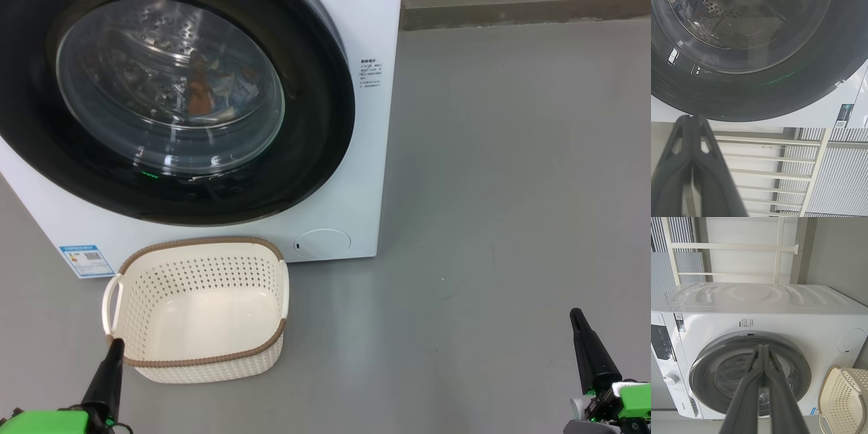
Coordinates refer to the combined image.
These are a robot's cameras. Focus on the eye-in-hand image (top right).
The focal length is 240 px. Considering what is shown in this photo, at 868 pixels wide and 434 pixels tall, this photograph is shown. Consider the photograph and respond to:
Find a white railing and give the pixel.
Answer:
[762,163]

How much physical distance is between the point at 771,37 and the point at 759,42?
23 millimetres

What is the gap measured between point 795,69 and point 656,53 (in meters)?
0.24

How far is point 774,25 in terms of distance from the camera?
1.368 feet

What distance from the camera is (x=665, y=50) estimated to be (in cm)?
39.7

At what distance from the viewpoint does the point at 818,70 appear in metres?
0.43

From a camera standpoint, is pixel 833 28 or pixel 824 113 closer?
pixel 833 28

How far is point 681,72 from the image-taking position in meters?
0.41

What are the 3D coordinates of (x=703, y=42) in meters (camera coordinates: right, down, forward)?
(-0.102, -0.124, 0.434)

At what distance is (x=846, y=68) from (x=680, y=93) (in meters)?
0.28

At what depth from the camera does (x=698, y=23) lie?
0.41 m

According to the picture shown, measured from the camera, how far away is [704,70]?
0.43m

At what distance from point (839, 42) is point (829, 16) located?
4.5 centimetres

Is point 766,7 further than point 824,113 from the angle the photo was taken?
No

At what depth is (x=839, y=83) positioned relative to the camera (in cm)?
43.2

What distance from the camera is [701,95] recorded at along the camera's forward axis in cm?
43.5

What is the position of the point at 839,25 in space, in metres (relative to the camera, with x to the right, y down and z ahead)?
(0.121, -0.128, 0.396)
